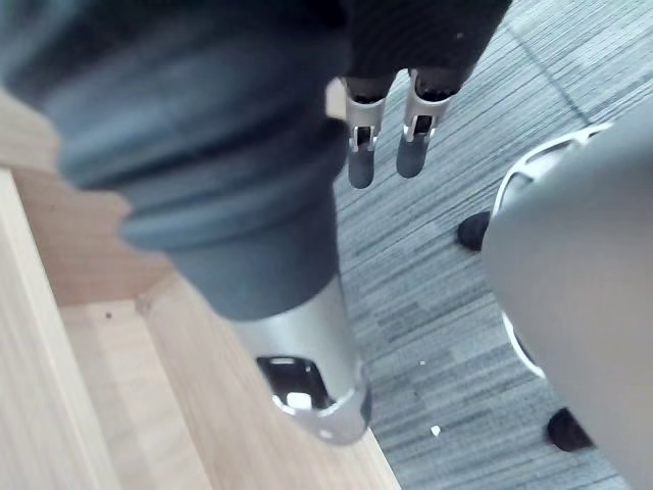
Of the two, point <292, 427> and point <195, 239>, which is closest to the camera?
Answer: point <195, 239>
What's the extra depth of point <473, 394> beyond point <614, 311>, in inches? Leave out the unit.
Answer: 18.3
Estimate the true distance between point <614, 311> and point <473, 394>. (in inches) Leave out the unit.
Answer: 21.7
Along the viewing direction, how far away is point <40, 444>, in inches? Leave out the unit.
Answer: 9.4
